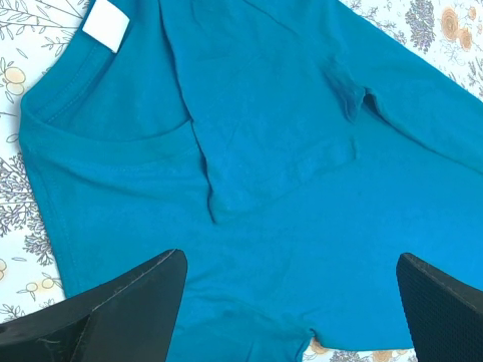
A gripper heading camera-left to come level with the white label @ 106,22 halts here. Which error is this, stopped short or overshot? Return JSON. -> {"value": "stopped short"}
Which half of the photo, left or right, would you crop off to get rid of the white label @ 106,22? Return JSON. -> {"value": "left"}
